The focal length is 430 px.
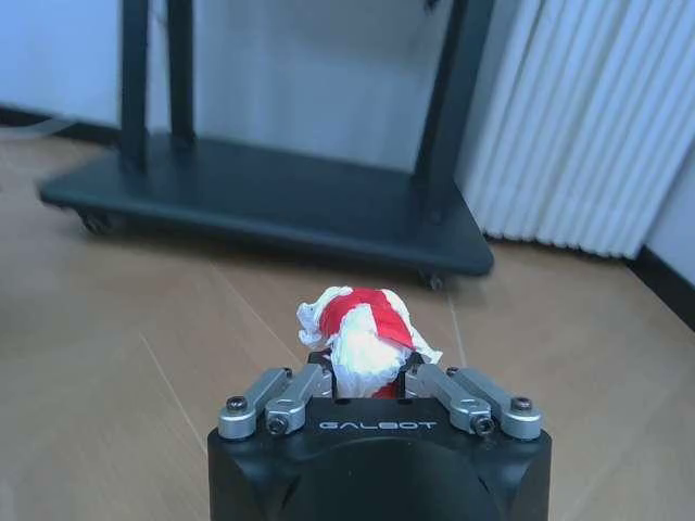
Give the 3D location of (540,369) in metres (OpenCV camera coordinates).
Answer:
(0.266, 0.141, 0.566)

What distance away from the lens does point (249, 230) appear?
620 millimetres

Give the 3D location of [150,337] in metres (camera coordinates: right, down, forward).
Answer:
(-0.224, 0.086, 0.498)

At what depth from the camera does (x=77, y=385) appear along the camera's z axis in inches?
16.63

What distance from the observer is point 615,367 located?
0.60 meters

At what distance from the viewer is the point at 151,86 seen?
99.9 cm

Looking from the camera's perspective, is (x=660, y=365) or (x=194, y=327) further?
(x=660, y=365)

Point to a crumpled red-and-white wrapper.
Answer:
(364, 338)

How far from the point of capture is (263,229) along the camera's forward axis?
0.62 meters

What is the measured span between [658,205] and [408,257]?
60.2cm

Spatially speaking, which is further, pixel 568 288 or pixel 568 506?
pixel 568 288

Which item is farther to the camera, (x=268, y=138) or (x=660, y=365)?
(x=268, y=138)

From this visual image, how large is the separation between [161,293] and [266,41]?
0.64 m

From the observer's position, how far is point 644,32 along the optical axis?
0.71 meters

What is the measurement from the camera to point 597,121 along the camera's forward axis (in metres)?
0.79

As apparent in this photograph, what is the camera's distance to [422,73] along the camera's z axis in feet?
3.01

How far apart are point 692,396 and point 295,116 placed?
887mm

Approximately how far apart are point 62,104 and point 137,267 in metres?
0.70
